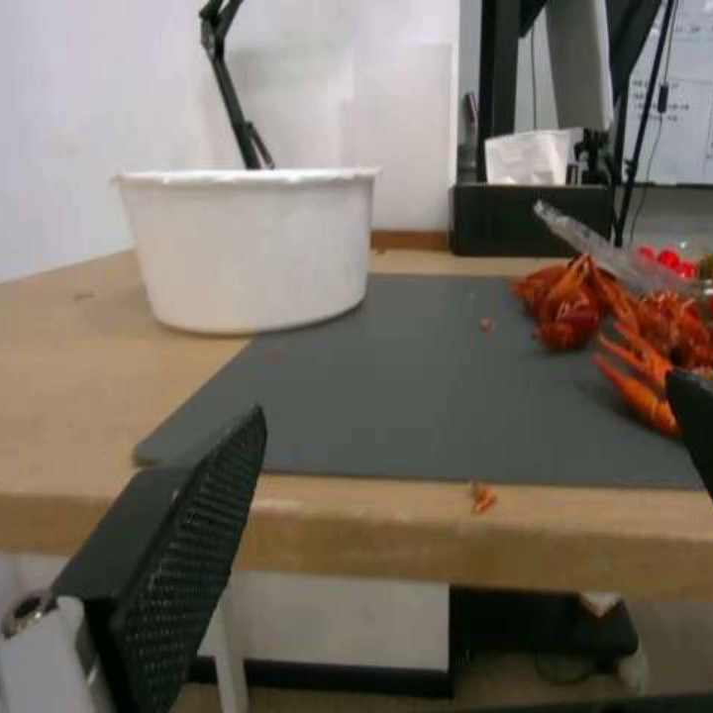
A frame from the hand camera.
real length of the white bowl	7.0 in.
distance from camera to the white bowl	13.4 in.
